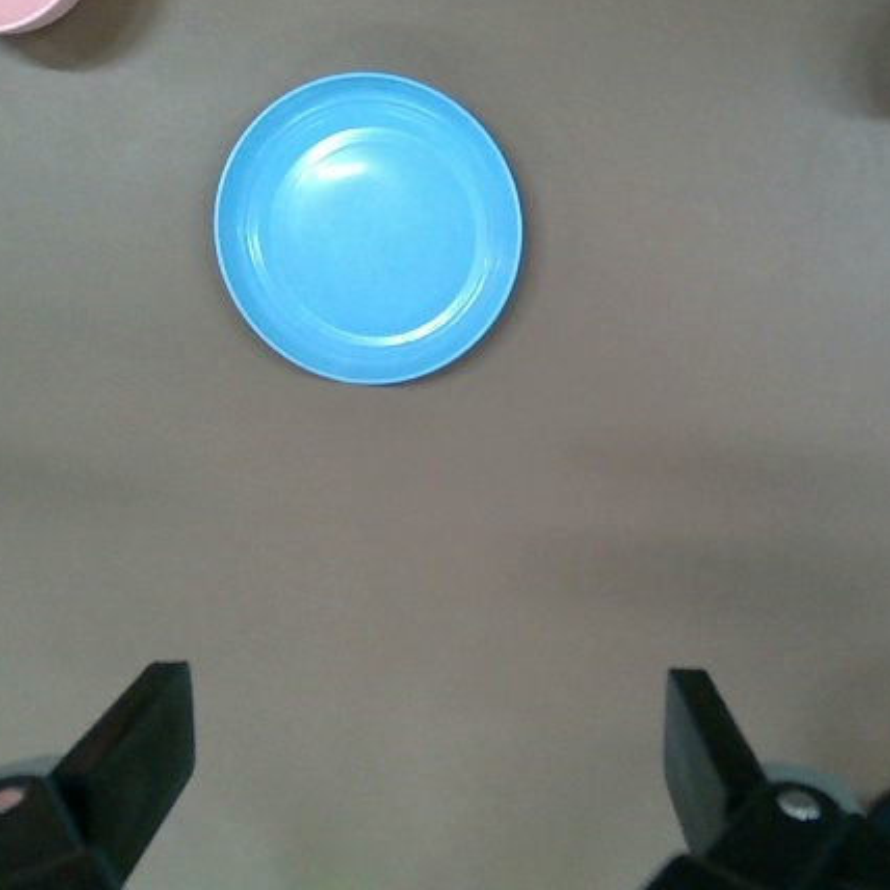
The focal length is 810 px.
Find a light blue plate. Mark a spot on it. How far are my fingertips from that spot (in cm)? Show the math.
Where the fingertips would meet: pixel (436, 687), depth ≈ 16.4 cm
Light blue plate: pixel (371, 227), depth ≈ 53.8 cm
Ahead = object depth − fingertip depth = 53.8 − 16.4 = 37.4 cm
Right of the fingertips ≈ -6.8 cm
Down from the fingertips ≈ -17.1 cm
Total distance = √(ahead² + right² + down²) = √(37.4² + (-6.8)² + (-17.1)²) = 41.7 cm
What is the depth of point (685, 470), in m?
0.580
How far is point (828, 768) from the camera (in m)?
0.631
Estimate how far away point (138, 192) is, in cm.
53.5
